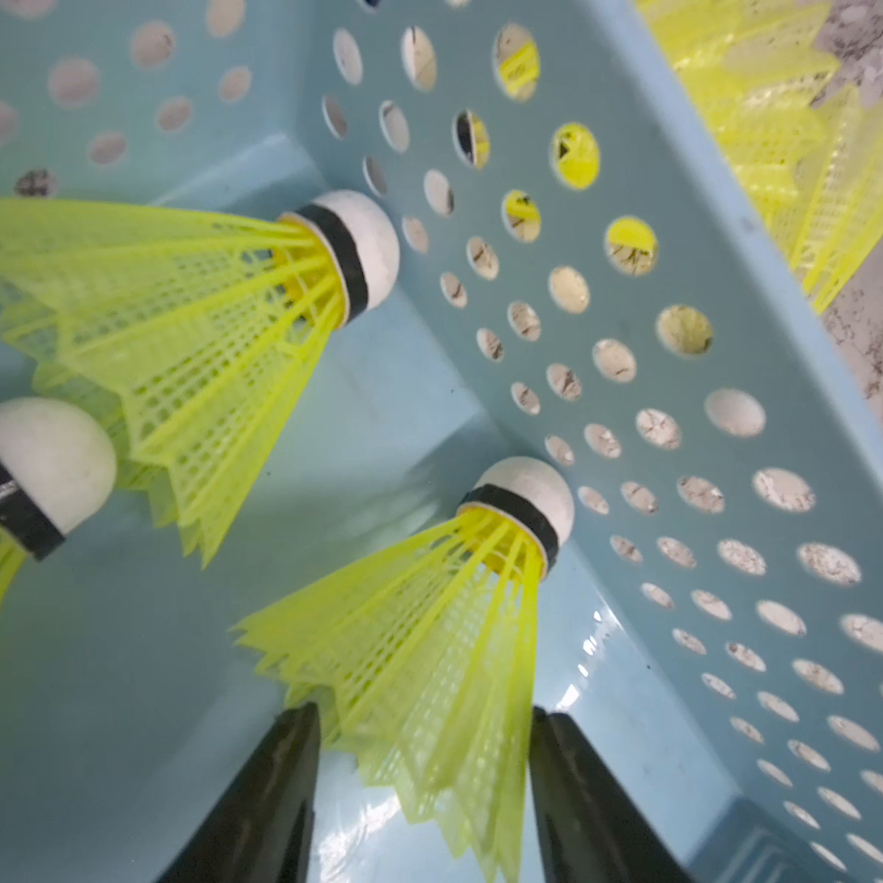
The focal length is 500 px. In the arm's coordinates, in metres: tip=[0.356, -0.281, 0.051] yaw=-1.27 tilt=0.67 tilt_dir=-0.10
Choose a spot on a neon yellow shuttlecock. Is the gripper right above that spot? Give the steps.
Neon yellow shuttlecock: pixel (405, 642)
Where the gripper would land: (382, 680)
Error right in the image ≈ -0.002 m
Error up in the image ≈ 0.015 m
Image right, in the arm's axes = (cos(yaw), sin(yaw)) = (cos(-1.27), sin(-1.27)) = (0.296, -0.955)
Image up, in the arm's axes = (-sin(yaw), cos(yaw)) = (0.955, 0.296)
Move = error right · image right + error up · image up = -0.002 · (0.296, -0.955) + 0.015 · (0.955, 0.296) = (0.014, 0.006) m
Target = tip + move = (0.356, -0.281) + (0.014, 0.006) = (0.370, -0.275) m
Length of the move = √(0.014² + 0.006²) = 0.015 m
Lined up (within 0.02 m)? 0.015 < 0.02, so yes
